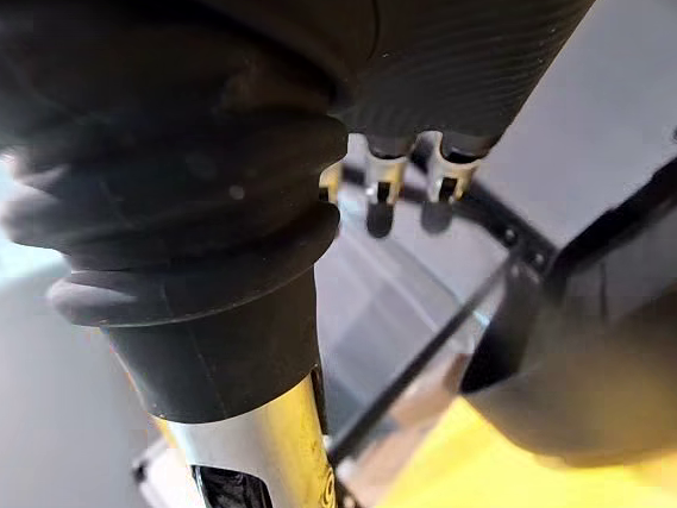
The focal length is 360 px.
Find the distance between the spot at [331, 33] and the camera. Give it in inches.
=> Approximately 2.1 inches.
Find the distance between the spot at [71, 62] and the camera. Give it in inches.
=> Approximately 1.6 inches.
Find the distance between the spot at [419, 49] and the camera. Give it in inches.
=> Approximately 2.6 inches.
